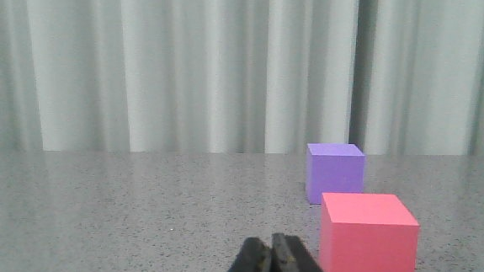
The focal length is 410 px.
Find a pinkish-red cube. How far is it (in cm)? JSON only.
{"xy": [369, 232], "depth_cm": 28.9}
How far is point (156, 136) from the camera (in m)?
0.71
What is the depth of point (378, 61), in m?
0.66
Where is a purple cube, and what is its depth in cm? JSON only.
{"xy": [335, 165], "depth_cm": 47.1}
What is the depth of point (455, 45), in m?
0.66
